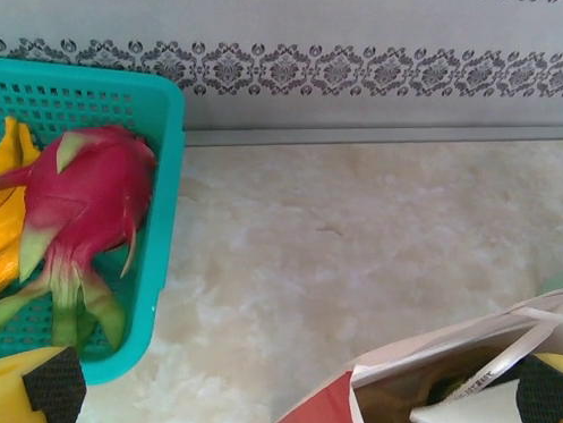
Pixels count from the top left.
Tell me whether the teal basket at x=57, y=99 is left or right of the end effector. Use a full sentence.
For alignment with the teal basket, the direction of travel is left.
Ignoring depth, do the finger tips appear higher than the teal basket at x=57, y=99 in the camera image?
No.
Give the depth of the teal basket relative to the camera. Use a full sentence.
Relative to the camera, the teal basket sits at a depth of 40.0cm.
